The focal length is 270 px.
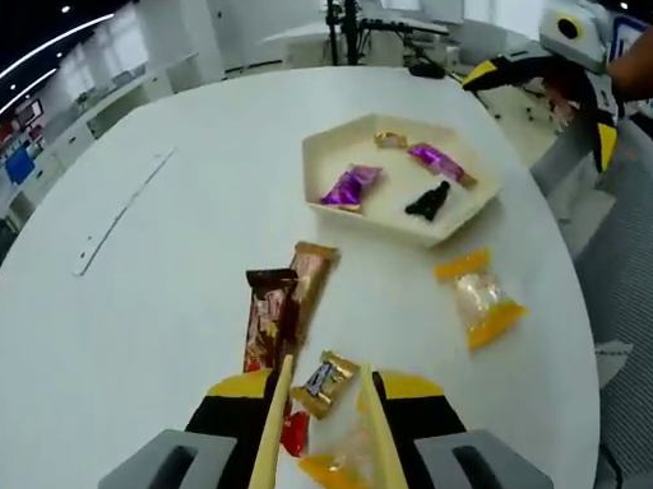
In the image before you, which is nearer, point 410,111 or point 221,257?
point 221,257

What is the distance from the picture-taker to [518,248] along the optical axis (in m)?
0.211

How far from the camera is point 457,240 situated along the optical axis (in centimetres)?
22.5

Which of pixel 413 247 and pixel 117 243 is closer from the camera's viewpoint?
pixel 413 247

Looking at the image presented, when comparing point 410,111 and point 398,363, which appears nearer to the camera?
point 398,363

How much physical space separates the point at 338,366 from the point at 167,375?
0.136m

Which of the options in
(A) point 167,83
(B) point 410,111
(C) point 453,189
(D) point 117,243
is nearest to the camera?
(C) point 453,189

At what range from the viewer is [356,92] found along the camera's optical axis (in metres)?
0.486

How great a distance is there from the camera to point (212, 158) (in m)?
0.366

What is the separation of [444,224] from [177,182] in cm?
34.5

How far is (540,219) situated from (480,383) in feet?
0.665

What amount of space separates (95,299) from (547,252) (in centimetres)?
49.2

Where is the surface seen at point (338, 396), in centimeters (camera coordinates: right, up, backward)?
(0.8, -9.7, -15.4)

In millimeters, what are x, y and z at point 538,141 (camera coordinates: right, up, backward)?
(1919, 957, -1746)

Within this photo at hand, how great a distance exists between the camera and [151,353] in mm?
180

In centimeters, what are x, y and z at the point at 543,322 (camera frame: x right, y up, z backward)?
(18.1, -6.2, -16.2)

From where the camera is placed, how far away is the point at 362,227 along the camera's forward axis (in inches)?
9.17

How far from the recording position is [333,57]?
1.472 m

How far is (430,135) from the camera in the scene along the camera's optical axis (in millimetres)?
310

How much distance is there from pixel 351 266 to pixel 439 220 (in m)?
0.095

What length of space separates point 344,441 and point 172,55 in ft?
14.984

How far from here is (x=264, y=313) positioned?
6.66 inches

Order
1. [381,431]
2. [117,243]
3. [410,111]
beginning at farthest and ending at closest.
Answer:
[410,111] > [117,243] > [381,431]
